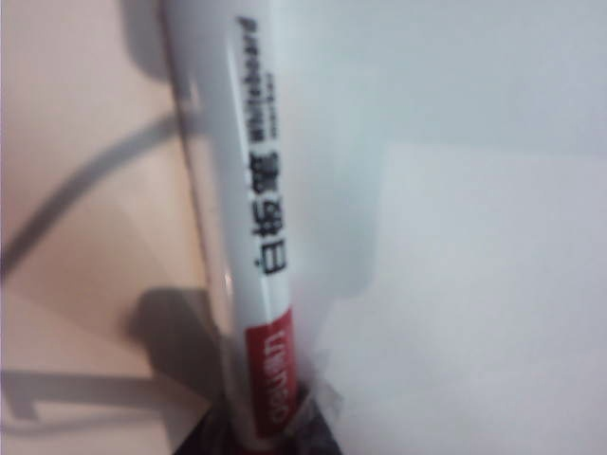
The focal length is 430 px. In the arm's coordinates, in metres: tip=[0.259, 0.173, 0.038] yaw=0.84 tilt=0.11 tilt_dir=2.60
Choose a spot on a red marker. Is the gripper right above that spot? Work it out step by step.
Red marker: at (251, 238)
Where the gripper would land: (268, 393)
Error right in the picture ~ -0.001 m
Error up in the picture ~ 0.041 m
Picture right, in the arm's axes = (cos(yaw), sin(yaw)) = (cos(0.84), sin(0.84)) = (0.667, 0.745)
Picture up, in the arm's axes = (-sin(yaw), cos(yaw)) = (-0.745, 0.667)
Move = error right * picture right + error up * picture up = -0.001 * (0.667, 0.745) + 0.041 * (-0.745, 0.667) = (-0.031, 0.027) m
Goal = tip + move = (0.259, 0.173) + (-0.031, 0.027) = (0.228, 0.200) m
Distance to move = sqrt((-0.031)**2 + 0.027**2) = 0.041 m
Lined up (within 0.02 m)? 0.041 >= 0.02, so no
